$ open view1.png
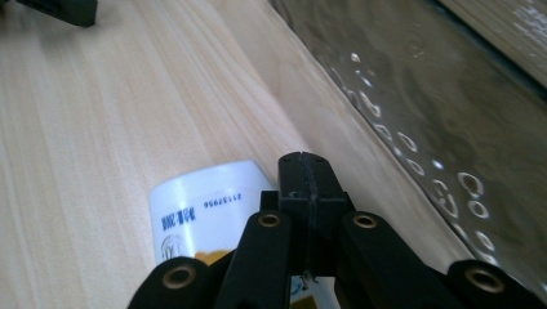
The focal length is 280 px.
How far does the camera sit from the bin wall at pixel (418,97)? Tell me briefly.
Estimated at 9.8 cm.
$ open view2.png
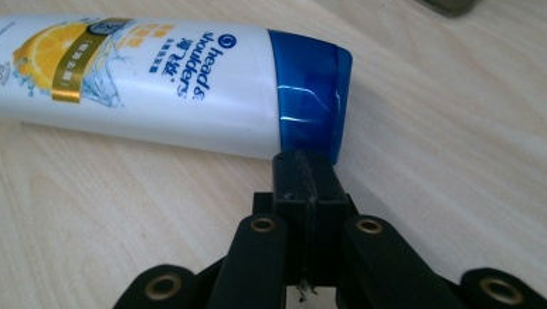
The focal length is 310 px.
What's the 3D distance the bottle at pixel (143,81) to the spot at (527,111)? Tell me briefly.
Roughly 15.2 cm in a straight line.
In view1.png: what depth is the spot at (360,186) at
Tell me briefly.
Looks like 13.5 cm.
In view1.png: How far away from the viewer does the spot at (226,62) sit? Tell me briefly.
Looks like 17.2 cm.
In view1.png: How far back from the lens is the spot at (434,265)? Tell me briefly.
It's 11.8 cm away.
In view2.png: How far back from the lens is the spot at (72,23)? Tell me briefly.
It's roughly 12.8 cm from the lens.
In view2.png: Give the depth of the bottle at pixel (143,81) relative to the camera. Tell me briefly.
It's about 11.3 cm away.
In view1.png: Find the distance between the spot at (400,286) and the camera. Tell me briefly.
Roughly 5.0 cm from the viewpoint.
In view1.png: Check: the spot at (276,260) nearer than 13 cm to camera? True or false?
true
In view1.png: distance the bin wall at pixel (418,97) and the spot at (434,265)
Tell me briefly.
That's roughly 7.3 cm.
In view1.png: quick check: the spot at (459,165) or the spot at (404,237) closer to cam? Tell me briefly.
The spot at (459,165) is in front.
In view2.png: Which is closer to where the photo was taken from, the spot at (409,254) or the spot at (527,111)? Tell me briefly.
Looks like the spot at (409,254).
